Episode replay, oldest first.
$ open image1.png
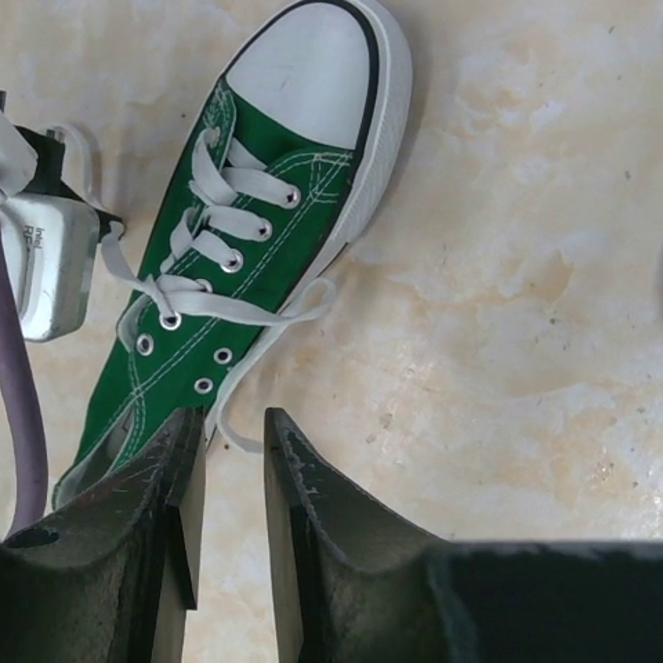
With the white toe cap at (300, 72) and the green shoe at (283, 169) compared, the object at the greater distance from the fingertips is the white toe cap.
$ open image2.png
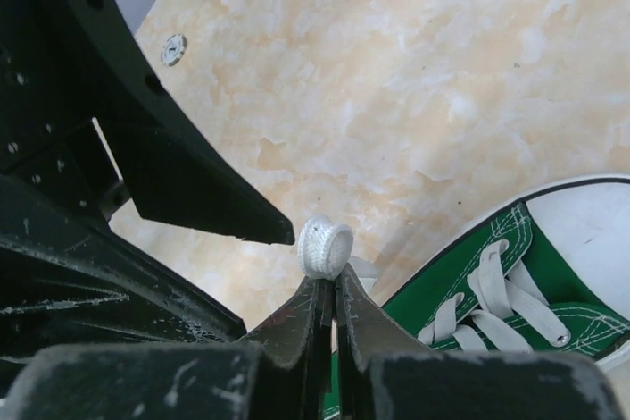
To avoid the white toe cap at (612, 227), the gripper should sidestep left.
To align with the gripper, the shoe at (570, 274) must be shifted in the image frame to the left.
